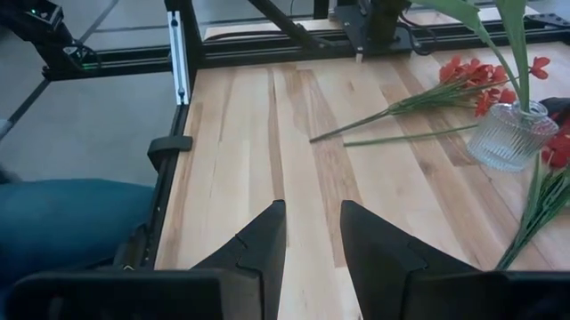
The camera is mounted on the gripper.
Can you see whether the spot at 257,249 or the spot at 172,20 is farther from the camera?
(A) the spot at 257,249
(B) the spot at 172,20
(B) the spot at 172,20
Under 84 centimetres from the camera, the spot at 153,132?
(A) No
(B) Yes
(A) No
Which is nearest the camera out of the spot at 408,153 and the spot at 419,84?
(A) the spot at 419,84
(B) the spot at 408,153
(B) the spot at 408,153
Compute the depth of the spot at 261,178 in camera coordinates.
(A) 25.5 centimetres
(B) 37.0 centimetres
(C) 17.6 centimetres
(B) 37.0 centimetres
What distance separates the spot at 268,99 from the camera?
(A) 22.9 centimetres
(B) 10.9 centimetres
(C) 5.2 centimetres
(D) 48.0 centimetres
(D) 48.0 centimetres
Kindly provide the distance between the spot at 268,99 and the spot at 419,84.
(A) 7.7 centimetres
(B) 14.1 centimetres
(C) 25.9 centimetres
(C) 25.9 centimetres
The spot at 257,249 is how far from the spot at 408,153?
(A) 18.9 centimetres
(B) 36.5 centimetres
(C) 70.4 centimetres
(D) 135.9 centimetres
(B) 36.5 centimetres
